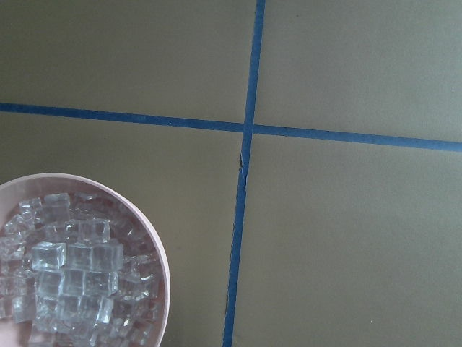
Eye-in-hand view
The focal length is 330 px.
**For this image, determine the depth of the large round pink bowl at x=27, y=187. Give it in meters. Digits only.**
0.302

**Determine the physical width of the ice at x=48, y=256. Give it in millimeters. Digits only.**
31

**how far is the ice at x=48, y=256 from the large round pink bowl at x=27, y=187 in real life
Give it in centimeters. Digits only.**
6.8

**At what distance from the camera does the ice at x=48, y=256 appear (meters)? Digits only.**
0.315

